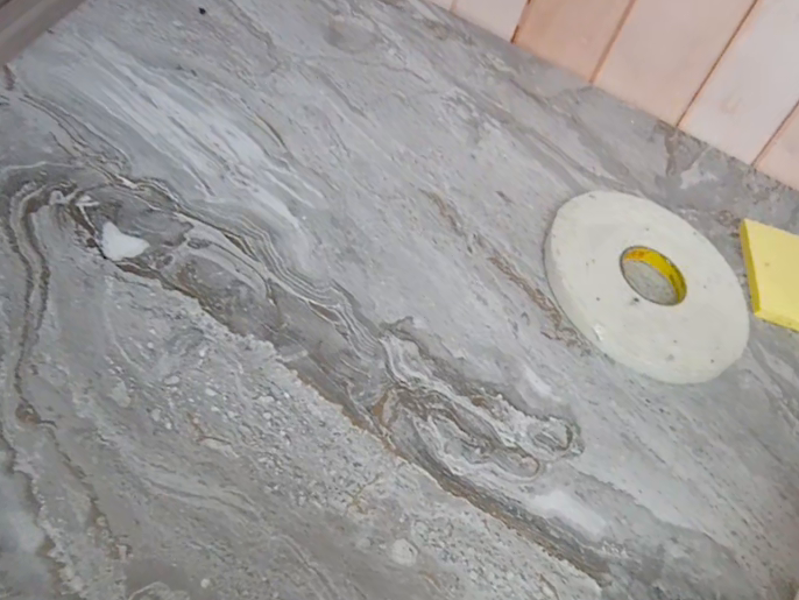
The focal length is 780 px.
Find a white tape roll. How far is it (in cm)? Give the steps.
Position in the image: (673, 331)
Edges: (555, 219), (737, 356)
Apparent span = sqrt((737 - 555)^2 + (356 - 219)^2) = 228 px
Actual span: about 12.0 cm
Depth = focal length * actual span / apparent span = 780 * 12.0 / 228 = 41.1 cm
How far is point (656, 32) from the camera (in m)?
0.53
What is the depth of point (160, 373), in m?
0.32
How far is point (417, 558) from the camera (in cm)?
30.9
